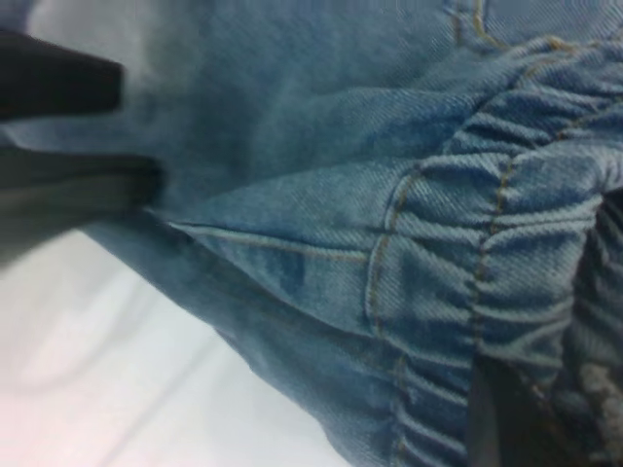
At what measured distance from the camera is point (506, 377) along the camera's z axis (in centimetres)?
11.0

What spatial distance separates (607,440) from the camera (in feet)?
0.361

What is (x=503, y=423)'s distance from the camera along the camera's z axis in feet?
0.315

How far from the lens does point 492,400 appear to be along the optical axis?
106mm
